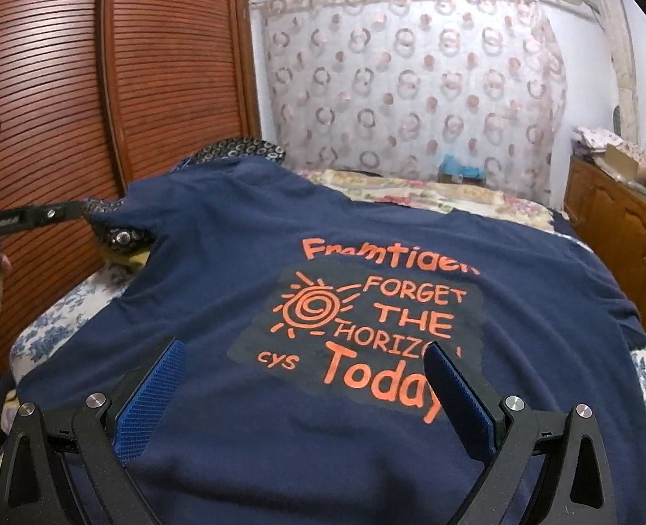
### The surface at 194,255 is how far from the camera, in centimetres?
31.3

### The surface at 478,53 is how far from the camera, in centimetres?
136.4

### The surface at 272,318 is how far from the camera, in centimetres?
25.4

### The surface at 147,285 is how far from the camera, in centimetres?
26.5

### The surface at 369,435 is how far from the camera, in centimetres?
15.4

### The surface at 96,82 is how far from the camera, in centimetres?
54.8

